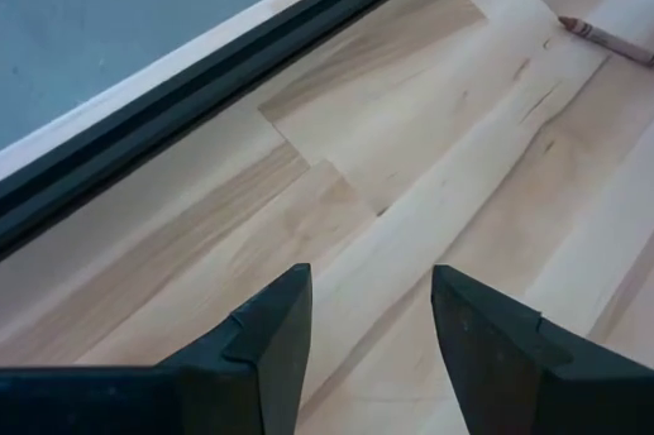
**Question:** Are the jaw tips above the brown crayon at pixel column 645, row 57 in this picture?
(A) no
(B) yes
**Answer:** A

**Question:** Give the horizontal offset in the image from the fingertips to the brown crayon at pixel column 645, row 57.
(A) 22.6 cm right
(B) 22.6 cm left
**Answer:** A

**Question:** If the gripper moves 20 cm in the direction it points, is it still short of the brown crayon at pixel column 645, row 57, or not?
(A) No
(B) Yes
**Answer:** B

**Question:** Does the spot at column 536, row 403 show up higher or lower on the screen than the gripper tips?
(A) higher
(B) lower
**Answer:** B

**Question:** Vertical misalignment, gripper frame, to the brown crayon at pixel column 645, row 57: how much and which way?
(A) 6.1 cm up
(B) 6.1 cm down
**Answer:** A

